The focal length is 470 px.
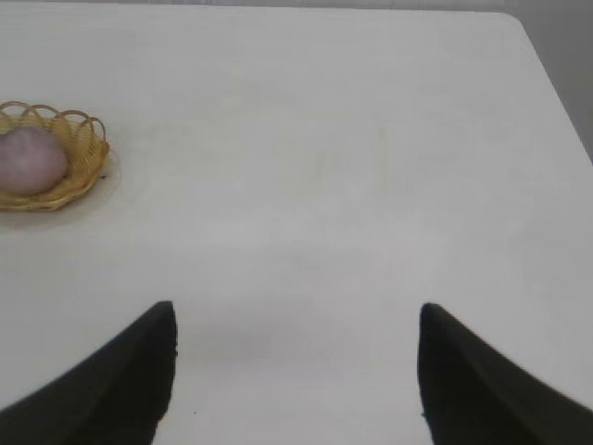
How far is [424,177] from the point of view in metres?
0.456

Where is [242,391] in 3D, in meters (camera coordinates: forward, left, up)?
(0.324, 0.039, -0.121)

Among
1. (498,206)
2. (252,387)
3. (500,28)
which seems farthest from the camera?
(500,28)

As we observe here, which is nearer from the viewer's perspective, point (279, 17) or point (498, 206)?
point (498, 206)

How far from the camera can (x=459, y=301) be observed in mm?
372

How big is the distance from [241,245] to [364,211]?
4.50 inches

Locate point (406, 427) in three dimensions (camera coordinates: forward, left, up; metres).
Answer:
(0.313, -0.070, -0.140)

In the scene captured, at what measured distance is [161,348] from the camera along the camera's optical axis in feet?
0.355

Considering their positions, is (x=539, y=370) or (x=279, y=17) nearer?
(x=539, y=370)

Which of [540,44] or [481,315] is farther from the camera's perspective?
[540,44]

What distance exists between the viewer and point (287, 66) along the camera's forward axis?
562 millimetres

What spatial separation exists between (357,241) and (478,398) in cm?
31.7

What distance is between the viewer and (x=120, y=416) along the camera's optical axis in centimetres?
8.8

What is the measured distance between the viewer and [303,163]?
0.463 m

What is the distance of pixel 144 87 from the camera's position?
52.9 cm

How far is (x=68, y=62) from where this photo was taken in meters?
0.552

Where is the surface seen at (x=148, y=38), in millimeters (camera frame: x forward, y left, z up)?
(588, 185, 214)

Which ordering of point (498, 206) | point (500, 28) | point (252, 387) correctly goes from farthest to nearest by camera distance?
point (500, 28)
point (498, 206)
point (252, 387)

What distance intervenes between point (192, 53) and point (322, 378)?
1.366 feet

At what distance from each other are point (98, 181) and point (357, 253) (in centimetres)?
24.6

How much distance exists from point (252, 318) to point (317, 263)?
70 mm

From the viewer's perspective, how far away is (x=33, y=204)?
403mm

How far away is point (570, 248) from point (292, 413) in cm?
27.2
